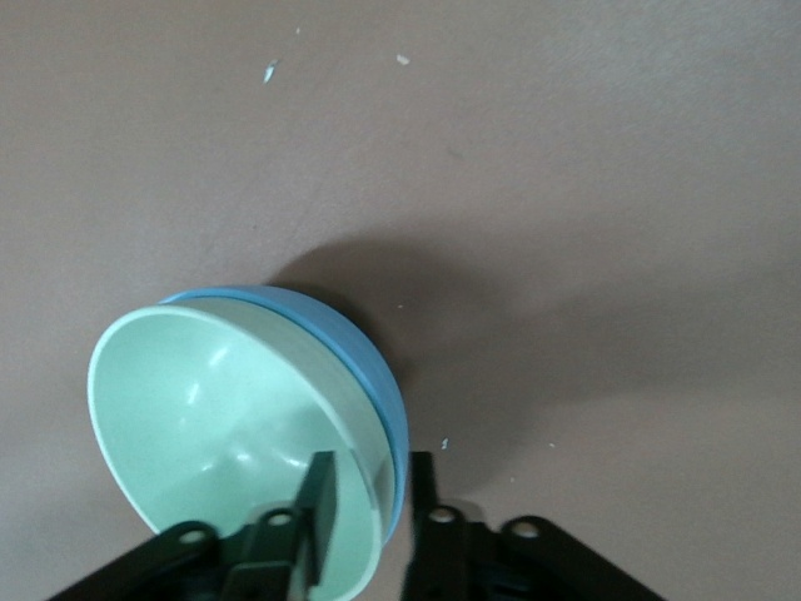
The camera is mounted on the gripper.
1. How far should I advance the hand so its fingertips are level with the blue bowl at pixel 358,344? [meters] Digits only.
0.015
